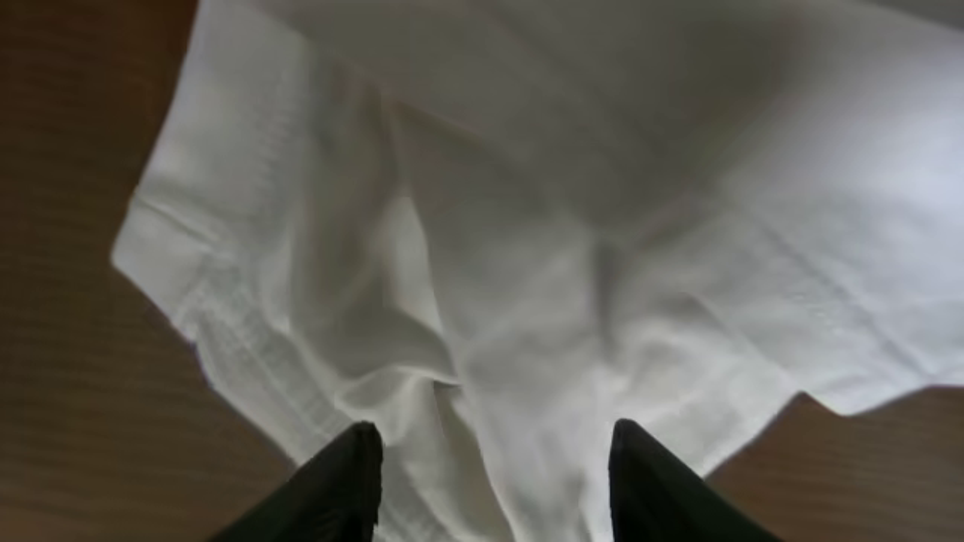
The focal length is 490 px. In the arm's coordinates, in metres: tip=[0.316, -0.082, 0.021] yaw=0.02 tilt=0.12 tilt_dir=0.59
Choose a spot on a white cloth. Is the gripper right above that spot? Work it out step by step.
White cloth: at (517, 223)
Going straight down, the gripper lands at: (471, 364)
Offset right in the image ≈ 0.011 m
Offset up in the image ≈ 0.034 m
Image right, in the arm's axes = (cos(yaw), sin(yaw)) = (cos(0.02), sin(0.02)) = (1.000, 0.020)
Image up, in the arm's axes = (-sin(yaw), cos(yaw)) = (-0.020, 1.000)
Move = offset right × image right + offset up × image up = 0.011 × (1.000, 0.020) + 0.034 × (-0.020, 1.000) = (0.010, 0.034) m
Goal = tip + move = (0.316, -0.082) + (0.010, 0.034) = (0.326, -0.048) m
Distance to move = √(0.010² + 0.034²) = 0.035 m
Lined up (within 0.02 m)? 0.035 ≥ 0.02, so no
